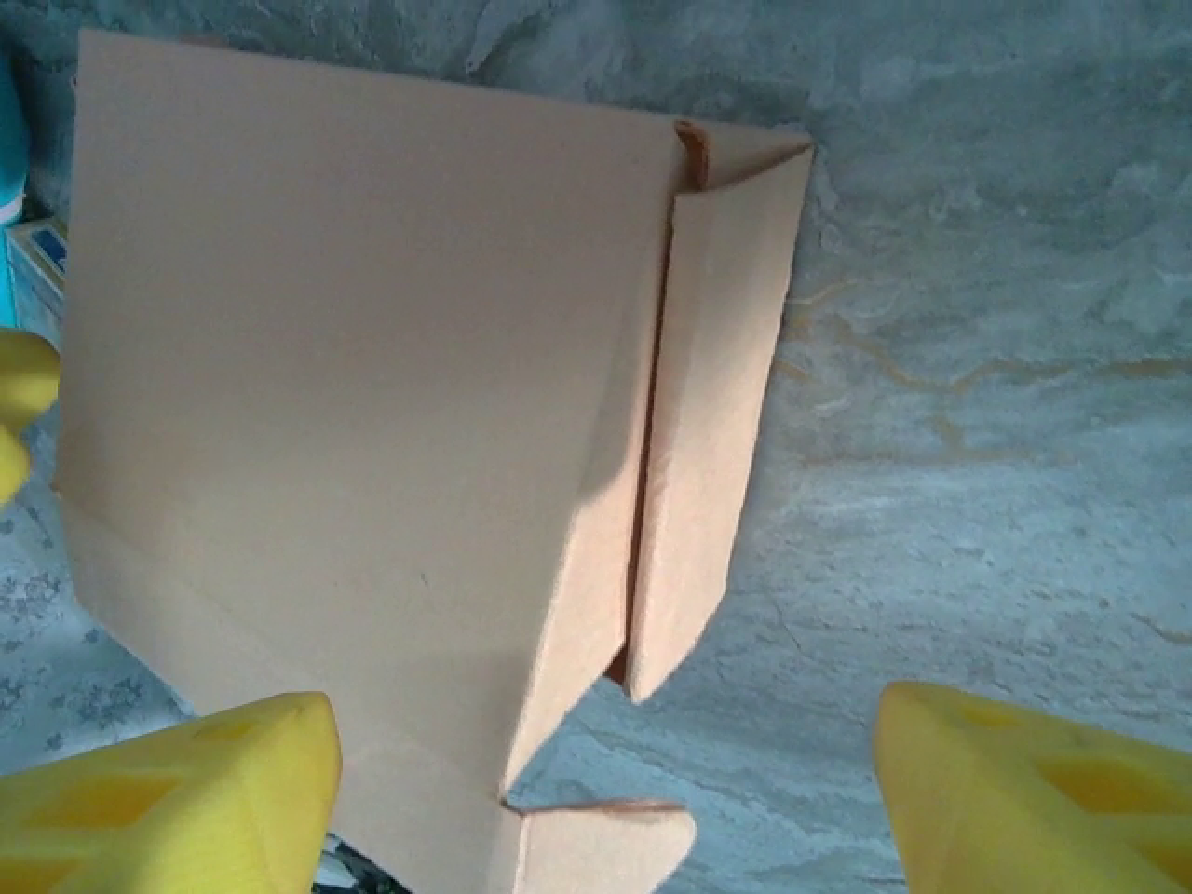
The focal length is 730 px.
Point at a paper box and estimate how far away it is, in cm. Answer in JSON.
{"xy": [399, 460], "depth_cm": 11.7}
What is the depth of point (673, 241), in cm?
9.4
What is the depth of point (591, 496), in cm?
10.4
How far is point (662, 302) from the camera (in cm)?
9.7
